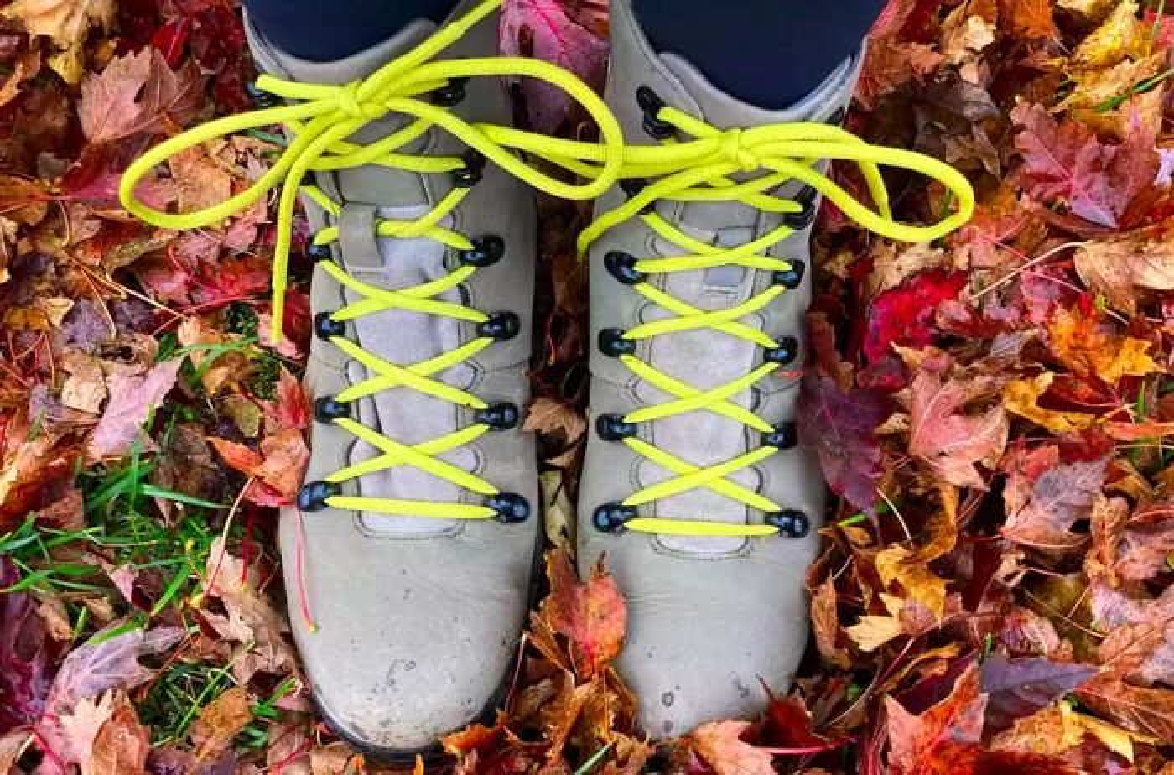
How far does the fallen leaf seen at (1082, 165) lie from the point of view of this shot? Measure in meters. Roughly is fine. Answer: 0.75m
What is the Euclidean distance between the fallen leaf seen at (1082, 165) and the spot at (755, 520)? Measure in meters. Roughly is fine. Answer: 0.23m
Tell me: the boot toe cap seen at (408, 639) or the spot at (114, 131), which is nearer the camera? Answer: the boot toe cap seen at (408, 639)
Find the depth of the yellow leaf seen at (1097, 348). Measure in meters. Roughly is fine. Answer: 0.73m
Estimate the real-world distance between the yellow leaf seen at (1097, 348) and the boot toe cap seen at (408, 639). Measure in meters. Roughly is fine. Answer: 0.34m
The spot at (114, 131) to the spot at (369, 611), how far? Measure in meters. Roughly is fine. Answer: 0.29m
